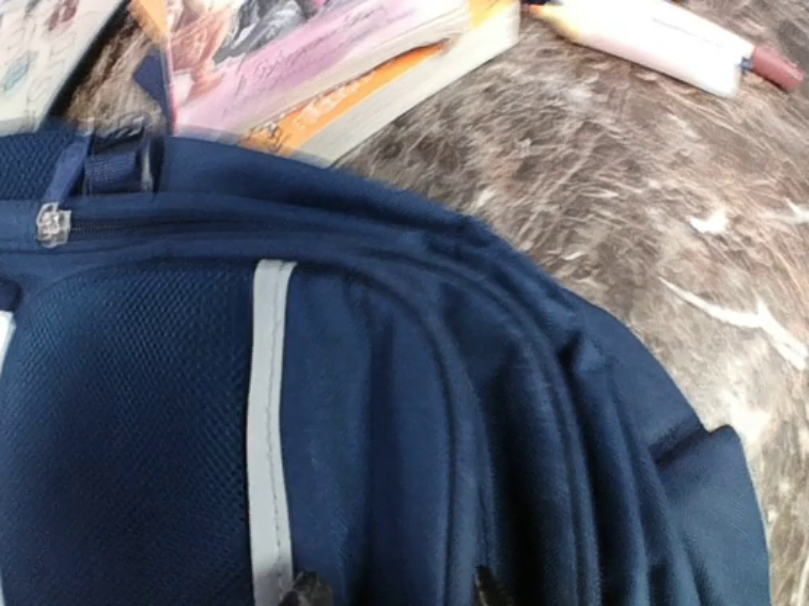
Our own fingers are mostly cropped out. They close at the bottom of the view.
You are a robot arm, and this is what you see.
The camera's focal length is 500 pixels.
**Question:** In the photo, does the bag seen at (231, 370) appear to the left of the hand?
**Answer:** yes

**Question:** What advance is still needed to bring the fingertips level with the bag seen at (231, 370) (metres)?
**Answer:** around 0.04 metres

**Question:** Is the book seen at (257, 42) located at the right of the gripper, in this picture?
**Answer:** no

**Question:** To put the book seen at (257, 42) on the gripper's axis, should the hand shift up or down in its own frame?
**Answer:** up

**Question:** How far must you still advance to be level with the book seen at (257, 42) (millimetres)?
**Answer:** around 157 millimetres

